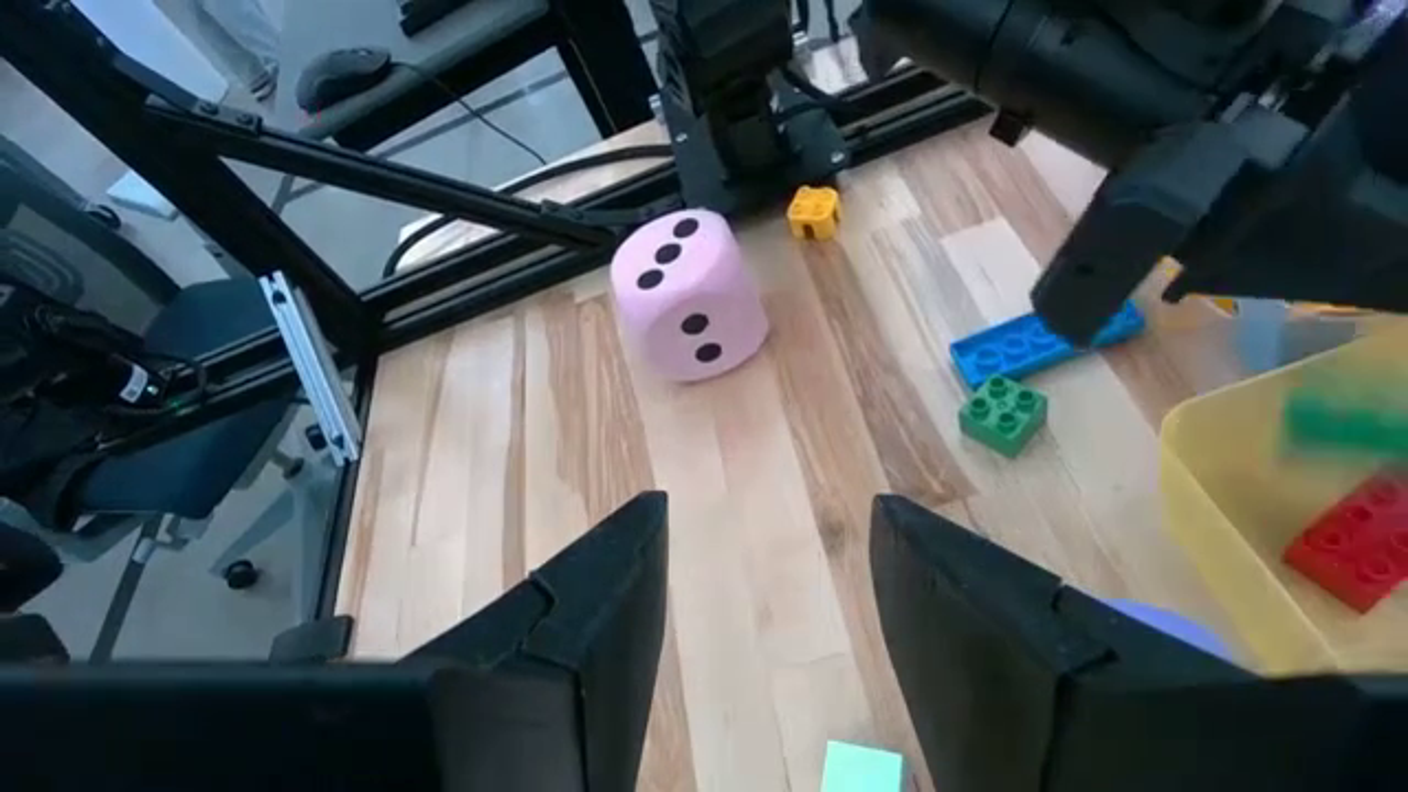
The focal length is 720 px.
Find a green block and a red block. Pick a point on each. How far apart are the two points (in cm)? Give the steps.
Green block: at (1002, 414), depth ≈ 36.5 cm
Red block: at (1360, 531), depth ≈ 28.4 cm
Difference in the image plane ≈ 11.9 cm
Depth difference = 36.5 - 28.4 = 8.1 cm
Straight-line distance = sqrt(difference in the image plane^2 + depth difference^2) = sqrt(11.9^2 + 8.1^2) = 14.4 cm
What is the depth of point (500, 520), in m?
0.463
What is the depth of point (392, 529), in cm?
49.0
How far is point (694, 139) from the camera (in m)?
0.592
